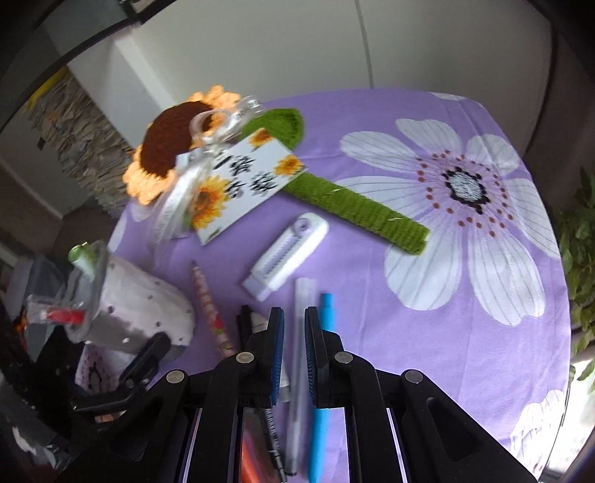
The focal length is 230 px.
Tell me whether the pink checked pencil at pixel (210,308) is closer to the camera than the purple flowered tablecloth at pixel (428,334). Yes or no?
no
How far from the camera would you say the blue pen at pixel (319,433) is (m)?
0.111 metres, roughly.
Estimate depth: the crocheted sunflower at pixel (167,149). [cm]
It's roughly 22.8 centimetres from the lens.
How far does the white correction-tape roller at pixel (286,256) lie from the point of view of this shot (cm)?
16.7 centimetres or so.
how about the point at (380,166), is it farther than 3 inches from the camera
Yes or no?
yes
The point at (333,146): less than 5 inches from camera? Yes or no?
no
